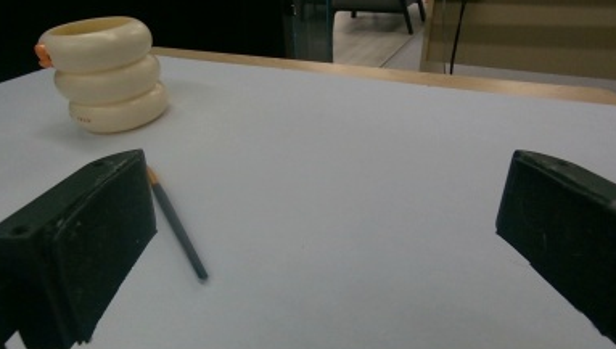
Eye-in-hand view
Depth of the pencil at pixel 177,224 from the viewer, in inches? 9.3
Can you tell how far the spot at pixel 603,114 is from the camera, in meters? 0.324
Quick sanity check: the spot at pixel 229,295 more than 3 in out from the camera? yes
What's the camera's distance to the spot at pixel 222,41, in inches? 60.5
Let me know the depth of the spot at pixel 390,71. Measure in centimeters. 51.6
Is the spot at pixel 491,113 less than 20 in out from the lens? yes
